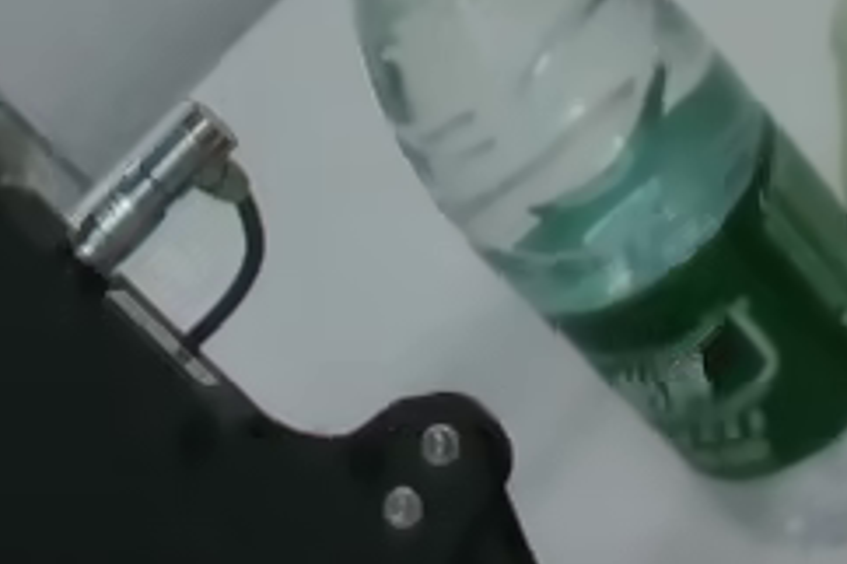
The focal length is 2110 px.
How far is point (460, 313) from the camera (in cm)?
59.1
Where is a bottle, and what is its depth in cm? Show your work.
Position in the image: (603, 159)
Opposite edges: (495, 265), (722, 61)
Apparent size = √((722 − 495)² + (265 − 61)²) = 305 px
True size ≈ 5.6 cm
Depth = focal length × true size / apparent size = 2110 × 5.6 / 305 = 38.7 cm
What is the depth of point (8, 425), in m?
0.298
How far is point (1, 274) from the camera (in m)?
0.302
